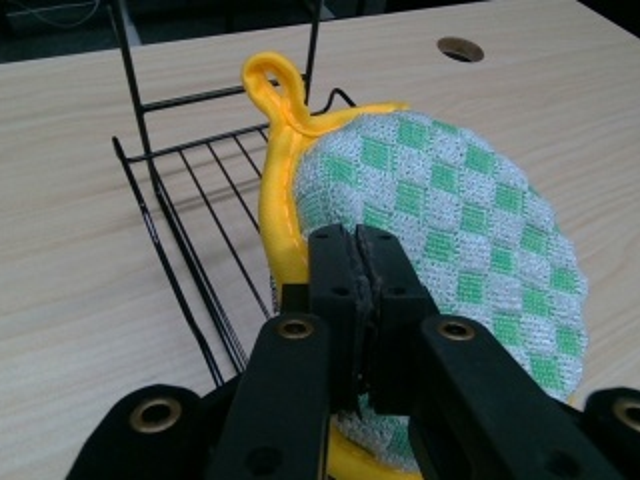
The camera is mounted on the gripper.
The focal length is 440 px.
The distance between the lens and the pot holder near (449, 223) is 131 millimeters.
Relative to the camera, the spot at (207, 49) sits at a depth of 391 millimeters.
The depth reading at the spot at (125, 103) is 331 millimeters.
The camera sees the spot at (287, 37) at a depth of 423 millimeters.
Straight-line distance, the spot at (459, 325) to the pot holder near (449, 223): 62 millimeters.
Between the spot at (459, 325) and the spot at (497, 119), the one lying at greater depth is the spot at (497, 119).
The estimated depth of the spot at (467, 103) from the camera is 393 millimeters.
